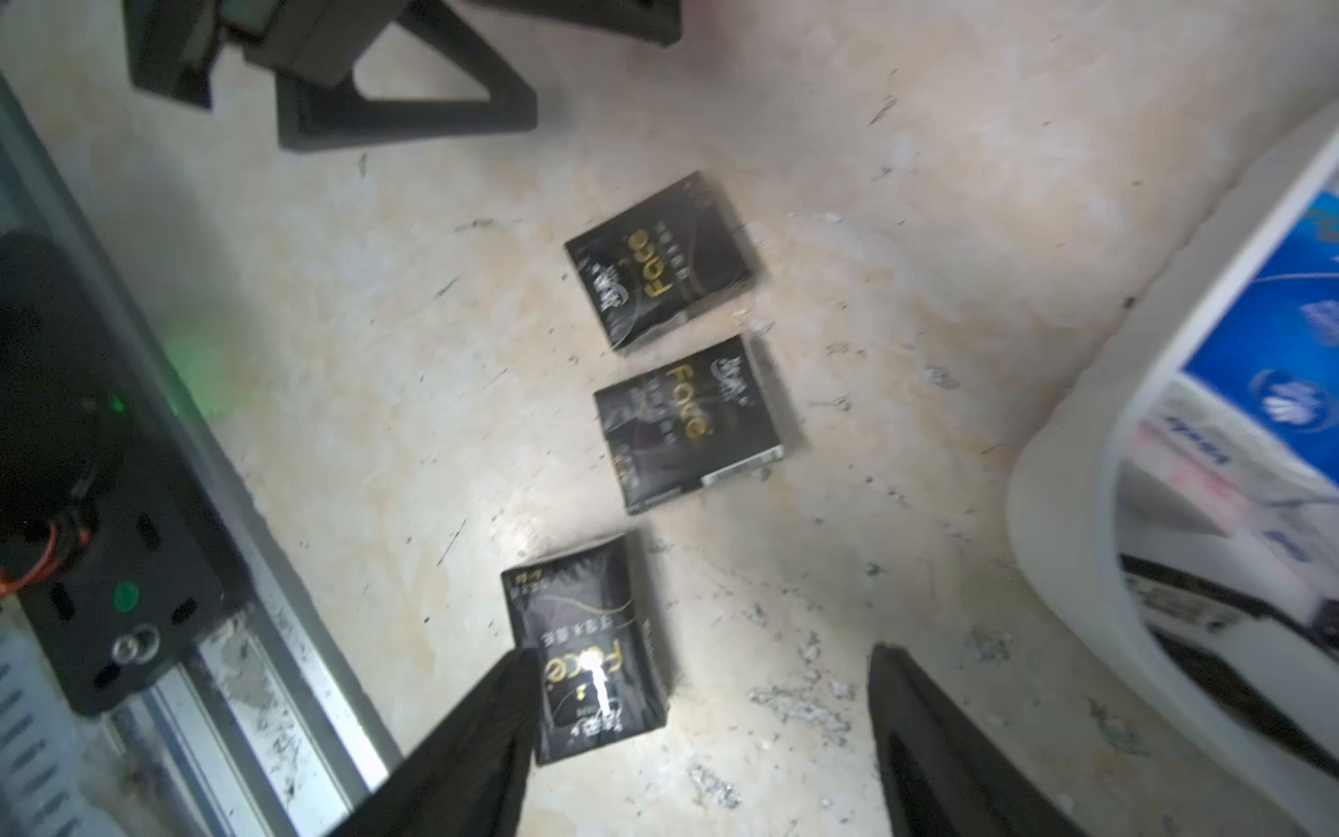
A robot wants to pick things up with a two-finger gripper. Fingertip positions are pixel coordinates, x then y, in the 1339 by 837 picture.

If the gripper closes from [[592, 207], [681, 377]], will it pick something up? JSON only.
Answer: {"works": false, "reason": "blocked"}

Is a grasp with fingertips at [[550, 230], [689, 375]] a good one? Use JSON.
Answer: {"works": false, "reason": "blocked"}

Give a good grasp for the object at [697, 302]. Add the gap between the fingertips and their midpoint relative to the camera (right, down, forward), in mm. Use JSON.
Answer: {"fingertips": [[568, 303], [713, 186]], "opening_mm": 78, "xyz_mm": [-18, -66, 200]}

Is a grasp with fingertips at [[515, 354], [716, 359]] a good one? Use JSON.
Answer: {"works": false, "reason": "finger_hits_object"}

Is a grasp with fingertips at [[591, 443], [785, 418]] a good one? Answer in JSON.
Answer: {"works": true}

